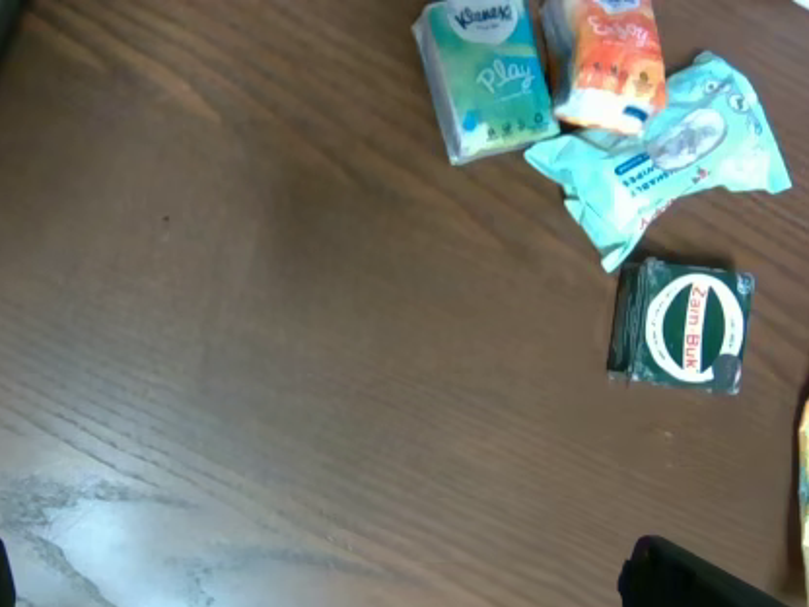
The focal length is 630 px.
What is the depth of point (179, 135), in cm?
31.1
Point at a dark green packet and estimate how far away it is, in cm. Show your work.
Location: (681, 304)
Endpoints: (616, 316), (745, 334)
Size in the image = sqrt((745 - 616)**2 + (334 - 316)**2) = 130 px
Actual size ~ 6.5 cm
Depth = focal length * actual size / size in the image = 630 * 6.5 / 130 = 31.5 cm
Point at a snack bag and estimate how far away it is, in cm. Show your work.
Location: (603, 41)
Endpoints: (551, 67), (664, 67)
Size in the image = 664 - 551 = 113 px
Actual size ~ 5.0 cm
Depth = focal length * actual size / size in the image = 630 * 5.0 / 113 = 27.9 cm
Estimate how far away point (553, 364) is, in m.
0.34
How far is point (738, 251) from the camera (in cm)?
35.0
